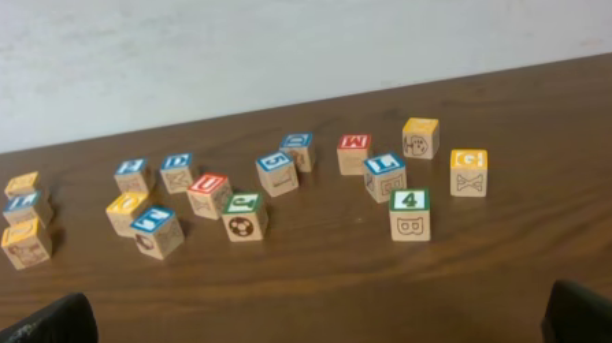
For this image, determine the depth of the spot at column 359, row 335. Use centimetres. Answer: 28.6 cm
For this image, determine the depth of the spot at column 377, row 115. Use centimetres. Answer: 54.8 cm
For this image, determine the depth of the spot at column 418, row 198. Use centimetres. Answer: 34.7 cm
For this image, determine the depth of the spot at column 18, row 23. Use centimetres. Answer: 56.1 cm
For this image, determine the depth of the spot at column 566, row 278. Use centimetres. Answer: 29.5 cm
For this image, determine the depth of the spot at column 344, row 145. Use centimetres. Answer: 43.6 cm
